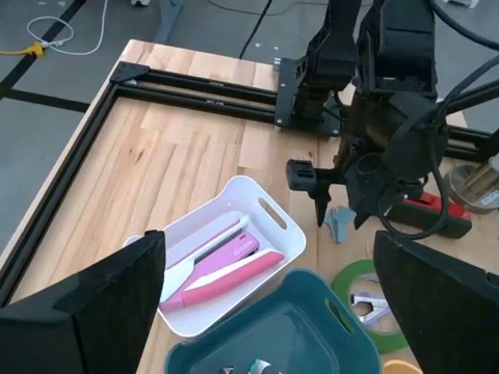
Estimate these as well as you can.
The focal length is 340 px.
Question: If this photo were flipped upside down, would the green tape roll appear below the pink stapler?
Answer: no

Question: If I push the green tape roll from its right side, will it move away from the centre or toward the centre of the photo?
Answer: toward the centre

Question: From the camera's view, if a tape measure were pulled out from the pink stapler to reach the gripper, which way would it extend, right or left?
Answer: right

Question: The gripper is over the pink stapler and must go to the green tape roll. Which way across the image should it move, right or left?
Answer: right

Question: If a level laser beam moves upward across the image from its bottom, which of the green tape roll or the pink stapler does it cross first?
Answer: the green tape roll

